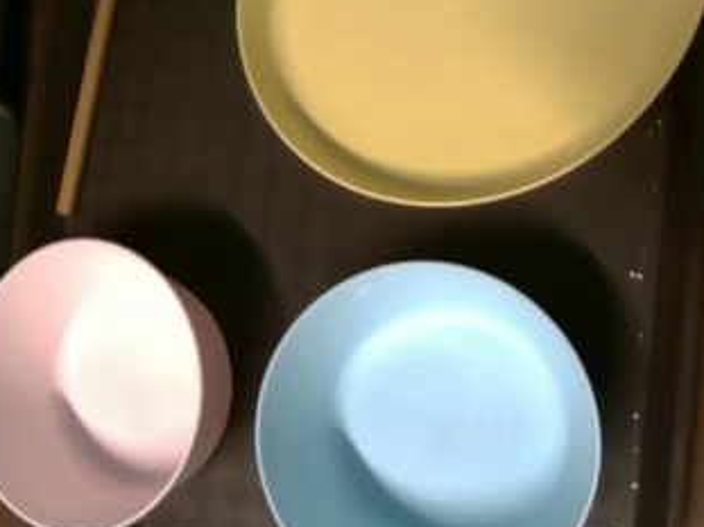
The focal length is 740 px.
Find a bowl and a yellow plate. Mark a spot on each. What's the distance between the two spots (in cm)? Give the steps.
Bowl: pixel (428, 442), depth ≈ 29.2 cm
Yellow plate: pixel (465, 46), depth ≈ 29.8 cm
Difference in the image plane ≈ 16.0 cm
Depth difference = 29.8 − 29.2 = 0.6 cm
Straight-line distance = √(difference in the image plane² + depth difference²) = √(16.0² + 0.6²) = 16.0 cm
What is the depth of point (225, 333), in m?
0.33
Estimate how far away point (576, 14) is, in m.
0.28
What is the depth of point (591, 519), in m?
0.27
